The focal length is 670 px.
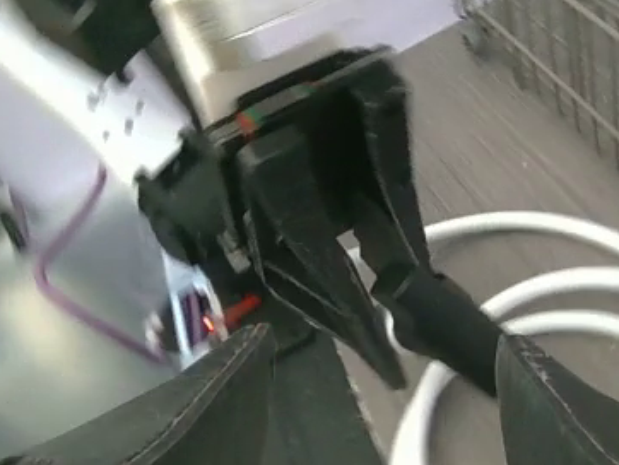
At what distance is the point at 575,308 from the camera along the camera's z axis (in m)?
0.448

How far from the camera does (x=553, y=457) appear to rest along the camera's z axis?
0.296 ft

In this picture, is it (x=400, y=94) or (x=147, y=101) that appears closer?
(x=400, y=94)

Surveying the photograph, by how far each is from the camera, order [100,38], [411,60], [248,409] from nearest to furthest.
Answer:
1. [248,409]
2. [100,38]
3. [411,60]

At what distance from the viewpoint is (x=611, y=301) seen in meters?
0.439

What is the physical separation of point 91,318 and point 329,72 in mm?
483

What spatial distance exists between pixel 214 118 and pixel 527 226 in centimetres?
34.1

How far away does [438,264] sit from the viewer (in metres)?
0.532

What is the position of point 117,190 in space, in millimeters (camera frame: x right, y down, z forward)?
(-223, -48, 822)

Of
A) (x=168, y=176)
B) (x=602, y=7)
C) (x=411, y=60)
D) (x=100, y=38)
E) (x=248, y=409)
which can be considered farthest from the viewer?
(x=411, y=60)

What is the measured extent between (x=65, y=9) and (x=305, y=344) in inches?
12.12

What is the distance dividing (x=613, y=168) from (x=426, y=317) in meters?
0.353

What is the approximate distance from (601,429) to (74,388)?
60.3 centimetres

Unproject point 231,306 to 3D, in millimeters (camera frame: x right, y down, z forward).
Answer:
(-65, 64, 583)

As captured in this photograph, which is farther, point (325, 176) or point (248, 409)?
point (325, 176)

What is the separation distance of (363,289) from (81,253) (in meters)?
0.565

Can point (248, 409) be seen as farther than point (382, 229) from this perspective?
No

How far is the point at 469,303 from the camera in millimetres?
228

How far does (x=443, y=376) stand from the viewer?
0.446 meters

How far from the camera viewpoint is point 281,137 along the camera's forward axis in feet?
0.763

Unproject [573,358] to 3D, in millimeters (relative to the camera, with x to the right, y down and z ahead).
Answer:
(177, 84, 427)

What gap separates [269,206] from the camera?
24.0 centimetres

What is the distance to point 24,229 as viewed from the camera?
32.78 inches
